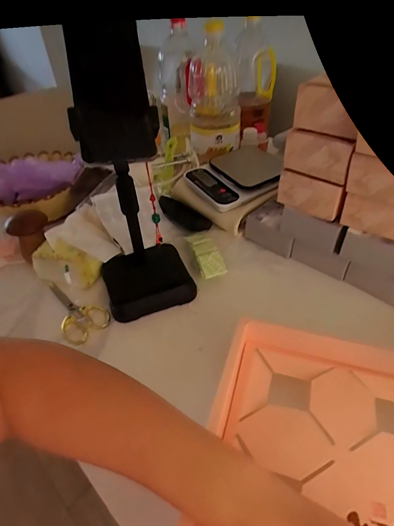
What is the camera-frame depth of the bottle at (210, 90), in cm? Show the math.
Edges: (210, 18), (216, 156)
Real size parallel to the image plane ≈ 26.6 cm
Size in pixels = sqrt((216 - 210)^2 + (156 - 18)^2) = 138 px
Focal length ≈ 340 px
Distance from the camera = focal length * real size / size in pixels = 340 * 26.6 / 138 = 65.5 cm
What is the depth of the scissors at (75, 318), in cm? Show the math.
Edges: (48, 286), (110, 316)
Real size parallel to the image plane ≈ 9.9 cm
Size in pixels = sqrt((110 - 48)^2 + (316 - 286)^2) = 69 px
Distance from the camera = focal length * real size / size in pixels = 340 * 9.9 / 69 = 48.8 cm
